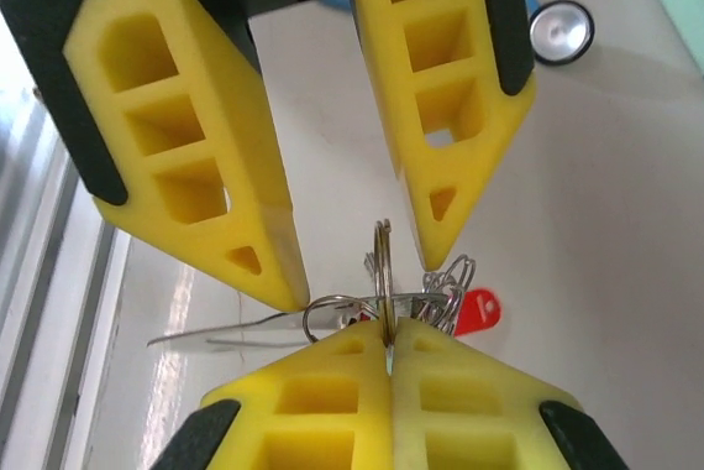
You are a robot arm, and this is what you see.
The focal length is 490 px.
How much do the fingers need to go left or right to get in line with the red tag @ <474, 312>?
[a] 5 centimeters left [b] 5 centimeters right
b
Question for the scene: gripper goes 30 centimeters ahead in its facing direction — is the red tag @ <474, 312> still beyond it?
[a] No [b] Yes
a
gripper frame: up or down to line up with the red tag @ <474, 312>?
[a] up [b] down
b
